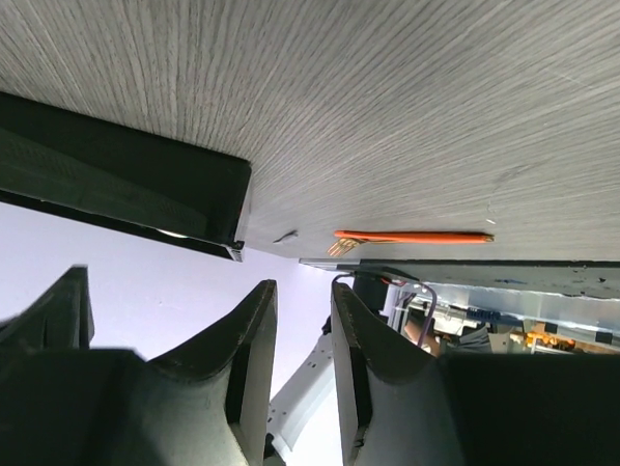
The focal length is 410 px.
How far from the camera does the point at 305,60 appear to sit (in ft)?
0.404

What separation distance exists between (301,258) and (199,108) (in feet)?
2.527

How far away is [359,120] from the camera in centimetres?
15.5

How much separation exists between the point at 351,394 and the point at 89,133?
0.218 m

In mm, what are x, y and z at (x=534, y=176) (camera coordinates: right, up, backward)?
(92, 23, -166)

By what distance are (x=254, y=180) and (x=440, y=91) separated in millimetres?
183

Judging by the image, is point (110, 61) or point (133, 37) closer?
point (133, 37)

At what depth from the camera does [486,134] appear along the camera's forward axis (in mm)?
141

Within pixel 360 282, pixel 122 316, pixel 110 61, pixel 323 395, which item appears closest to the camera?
pixel 110 61

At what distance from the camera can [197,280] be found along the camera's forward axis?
91.5cm

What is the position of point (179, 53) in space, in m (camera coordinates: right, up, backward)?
(-0.044, 0.061, -0.136)

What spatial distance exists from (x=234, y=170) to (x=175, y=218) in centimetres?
4.4

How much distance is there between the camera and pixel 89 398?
0.105 feet

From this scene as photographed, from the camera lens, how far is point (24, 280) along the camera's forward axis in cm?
80.2

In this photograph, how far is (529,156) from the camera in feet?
0.489

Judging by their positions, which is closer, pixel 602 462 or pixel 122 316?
pixel 602 462

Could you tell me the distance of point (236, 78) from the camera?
0.144m

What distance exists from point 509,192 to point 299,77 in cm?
11.8

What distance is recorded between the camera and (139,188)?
22.8 cm

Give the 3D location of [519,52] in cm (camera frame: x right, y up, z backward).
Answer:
(5.1, 4.3, -9.7)

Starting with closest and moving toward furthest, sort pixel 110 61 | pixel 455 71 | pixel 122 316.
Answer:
pixel 455 71 < pixel 110 61 < pixel 122 316

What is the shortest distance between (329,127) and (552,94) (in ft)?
0.268

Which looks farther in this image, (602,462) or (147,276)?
(147,276)
